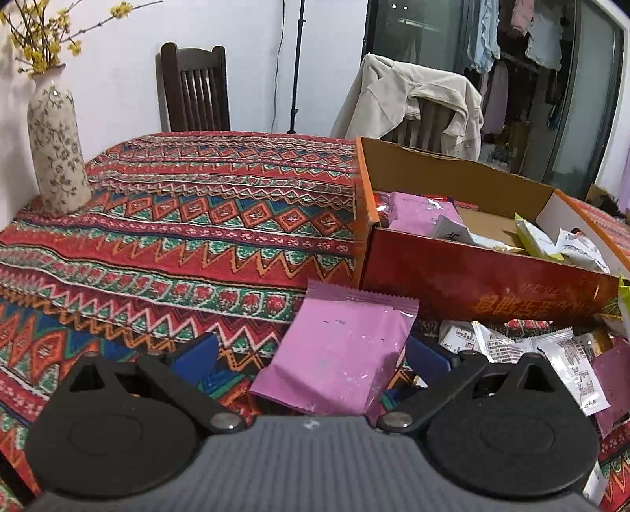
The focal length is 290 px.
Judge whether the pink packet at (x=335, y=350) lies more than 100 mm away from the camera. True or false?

true

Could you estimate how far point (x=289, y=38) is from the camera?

approximately 1278 mm

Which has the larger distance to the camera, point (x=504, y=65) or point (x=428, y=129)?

point (x=504, y=65)

